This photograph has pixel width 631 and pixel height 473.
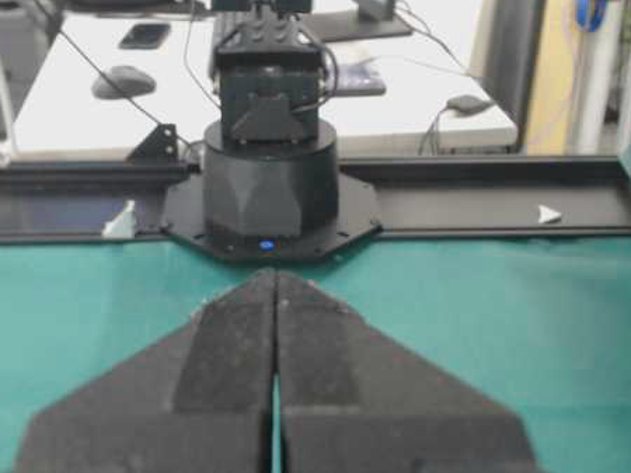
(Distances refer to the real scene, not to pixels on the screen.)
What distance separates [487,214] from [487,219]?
1.2 centimetres

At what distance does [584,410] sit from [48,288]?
42.7cm

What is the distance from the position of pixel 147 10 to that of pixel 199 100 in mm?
537

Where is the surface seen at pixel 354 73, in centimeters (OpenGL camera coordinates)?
(5.5, 23.4, -132.5)

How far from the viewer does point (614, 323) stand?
0.726 metres

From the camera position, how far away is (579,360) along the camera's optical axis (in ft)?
2.225

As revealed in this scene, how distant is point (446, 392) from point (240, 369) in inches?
0.97

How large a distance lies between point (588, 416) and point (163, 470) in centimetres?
57.9

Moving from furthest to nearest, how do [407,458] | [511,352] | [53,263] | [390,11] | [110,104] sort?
1. [390,11]
2. [110,104]
3. [53,263]
4. [511,352]
5. [407,458]

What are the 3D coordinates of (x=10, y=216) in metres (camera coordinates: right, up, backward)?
(-0.295, 0.019, -0.871)

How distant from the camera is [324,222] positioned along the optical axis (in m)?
0.807

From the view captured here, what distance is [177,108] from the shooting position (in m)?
1.184

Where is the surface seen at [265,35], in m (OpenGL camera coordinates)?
(-0.040, 0.160, -0.731)

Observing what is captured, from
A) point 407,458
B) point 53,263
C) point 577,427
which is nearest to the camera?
point 407,458

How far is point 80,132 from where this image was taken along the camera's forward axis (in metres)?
1.097

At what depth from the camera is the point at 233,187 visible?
769 mm

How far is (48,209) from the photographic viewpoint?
0.889m

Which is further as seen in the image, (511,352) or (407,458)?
(511,352)

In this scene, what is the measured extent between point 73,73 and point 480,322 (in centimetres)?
82.4

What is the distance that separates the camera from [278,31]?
2.409ft

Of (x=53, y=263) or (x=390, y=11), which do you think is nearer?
(x=53, y=263)

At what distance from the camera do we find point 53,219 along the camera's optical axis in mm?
869

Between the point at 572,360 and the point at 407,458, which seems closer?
the point at 407,458
